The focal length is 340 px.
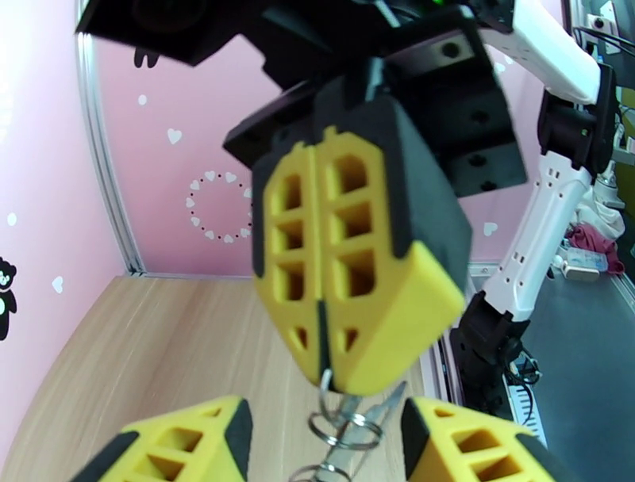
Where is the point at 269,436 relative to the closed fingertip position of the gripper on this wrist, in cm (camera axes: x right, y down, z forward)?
(-7.6, 19.9, 29.2)

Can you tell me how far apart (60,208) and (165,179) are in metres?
0.266

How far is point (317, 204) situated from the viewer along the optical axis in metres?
0.084

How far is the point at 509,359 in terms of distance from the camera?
36.2cm

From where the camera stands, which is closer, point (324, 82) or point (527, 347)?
point (324, 82)

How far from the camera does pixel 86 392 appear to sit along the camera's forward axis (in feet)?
1.377

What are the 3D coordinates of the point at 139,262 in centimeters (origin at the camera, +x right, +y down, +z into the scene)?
(-50.0, 3.9, 79.1)

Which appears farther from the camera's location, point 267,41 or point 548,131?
point 548,131

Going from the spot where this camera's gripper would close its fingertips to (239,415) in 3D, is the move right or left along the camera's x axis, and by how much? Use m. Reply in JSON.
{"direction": "left", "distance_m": 0.026}

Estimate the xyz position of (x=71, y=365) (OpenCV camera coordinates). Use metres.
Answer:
(-0.501, 0.230, 0.467)

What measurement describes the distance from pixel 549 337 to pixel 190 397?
609 millimetres

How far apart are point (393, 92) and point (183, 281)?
702mm

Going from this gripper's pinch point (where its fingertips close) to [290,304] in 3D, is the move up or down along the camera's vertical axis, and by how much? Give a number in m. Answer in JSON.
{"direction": "up", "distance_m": 0.034}

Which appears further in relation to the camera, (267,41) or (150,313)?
(150,313)

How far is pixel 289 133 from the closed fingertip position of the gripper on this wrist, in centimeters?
8.5

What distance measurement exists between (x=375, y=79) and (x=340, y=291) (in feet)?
0.188

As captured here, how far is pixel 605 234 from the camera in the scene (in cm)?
60.1

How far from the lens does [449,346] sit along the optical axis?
0.500m

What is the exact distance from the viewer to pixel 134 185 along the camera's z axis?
0.690m

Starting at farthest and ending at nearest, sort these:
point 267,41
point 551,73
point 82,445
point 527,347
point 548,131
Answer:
point 527,347
point 82,445
point 548,131
point 551,73
point 267,41

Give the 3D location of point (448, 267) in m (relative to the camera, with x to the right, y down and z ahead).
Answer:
(0.030, 0.005, 0.077)

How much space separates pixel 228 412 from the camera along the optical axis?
0.076 m

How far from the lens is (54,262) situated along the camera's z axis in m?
0.515

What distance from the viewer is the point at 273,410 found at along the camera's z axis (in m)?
0.420

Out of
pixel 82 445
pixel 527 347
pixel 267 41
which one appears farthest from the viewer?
pixel 527 347

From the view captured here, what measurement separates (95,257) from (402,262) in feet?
2.700

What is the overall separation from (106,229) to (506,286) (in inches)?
33.50
